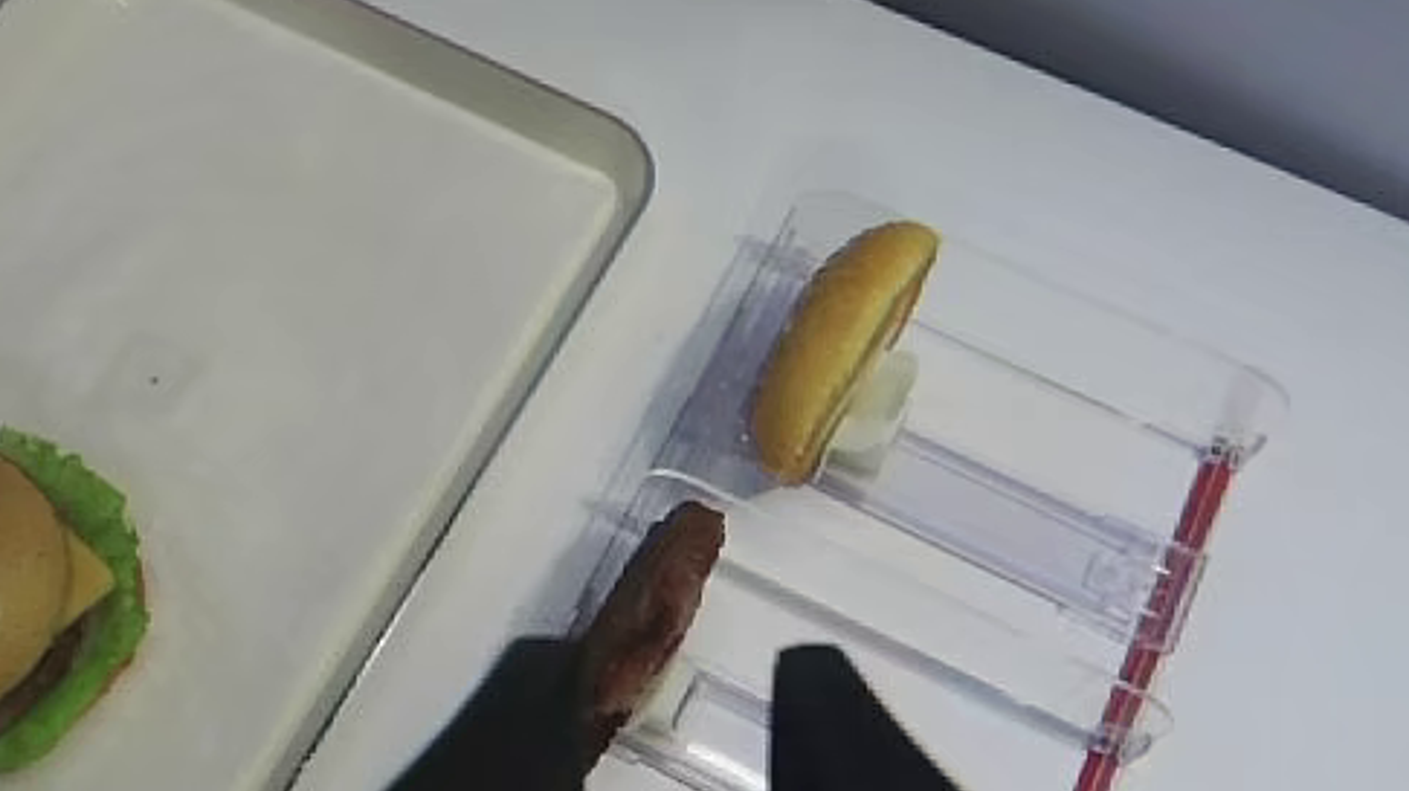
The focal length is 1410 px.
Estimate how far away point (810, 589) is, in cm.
48.4
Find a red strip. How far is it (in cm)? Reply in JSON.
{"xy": [1204, 496], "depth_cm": 50.1}
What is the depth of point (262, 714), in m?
0.459
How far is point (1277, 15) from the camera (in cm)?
50.5
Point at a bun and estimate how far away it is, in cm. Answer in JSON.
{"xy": [850, 314], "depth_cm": 41.5}
